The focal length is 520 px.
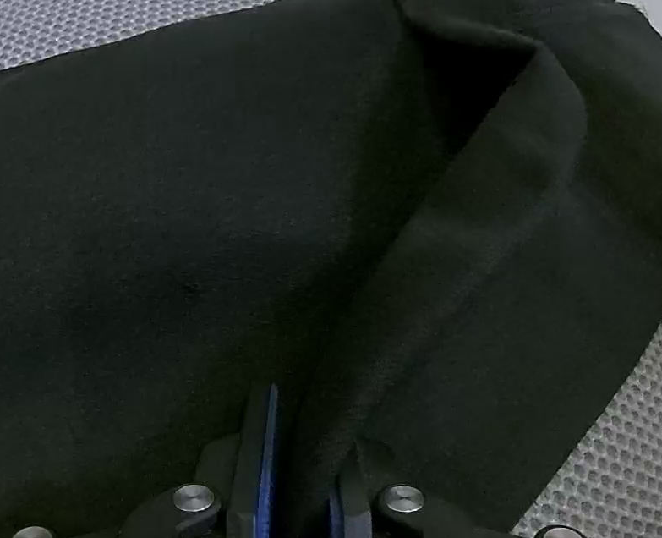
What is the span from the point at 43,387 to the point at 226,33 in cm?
14.5

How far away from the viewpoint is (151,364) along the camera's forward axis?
4.92 inches

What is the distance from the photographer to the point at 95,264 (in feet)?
0.42

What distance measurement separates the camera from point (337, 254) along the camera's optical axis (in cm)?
15.3

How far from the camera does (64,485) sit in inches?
4.13

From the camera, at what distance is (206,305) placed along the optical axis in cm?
13.6

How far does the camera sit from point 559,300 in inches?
6.53

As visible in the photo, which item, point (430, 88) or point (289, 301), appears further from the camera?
point (430, 88)

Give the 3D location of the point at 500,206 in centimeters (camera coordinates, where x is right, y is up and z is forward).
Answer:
(5.2, 1.9, 15.2)

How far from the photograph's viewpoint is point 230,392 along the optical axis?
12.8 centimetres

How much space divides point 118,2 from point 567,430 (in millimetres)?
247

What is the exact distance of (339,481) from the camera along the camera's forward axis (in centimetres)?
9.0

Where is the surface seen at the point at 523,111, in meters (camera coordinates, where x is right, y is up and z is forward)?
(0.071, 0.057, 0.176)

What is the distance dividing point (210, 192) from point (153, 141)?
0.087ft

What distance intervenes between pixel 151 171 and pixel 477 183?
3.95 inches

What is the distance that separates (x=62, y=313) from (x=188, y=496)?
0.228ft

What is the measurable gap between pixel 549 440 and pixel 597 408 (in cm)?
2.7

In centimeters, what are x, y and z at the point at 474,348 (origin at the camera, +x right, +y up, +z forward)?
(4.2, -2.3, 14.8)

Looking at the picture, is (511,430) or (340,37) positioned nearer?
(511,430)

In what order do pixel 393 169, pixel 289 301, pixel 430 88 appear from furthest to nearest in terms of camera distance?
1. pixel 430 88
2. pixel 393 169
3. pixel 289 301

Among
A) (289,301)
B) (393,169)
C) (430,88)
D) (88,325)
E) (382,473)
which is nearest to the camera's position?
(382,473)

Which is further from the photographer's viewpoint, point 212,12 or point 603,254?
point 212,12

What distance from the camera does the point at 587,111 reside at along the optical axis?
0.738ft
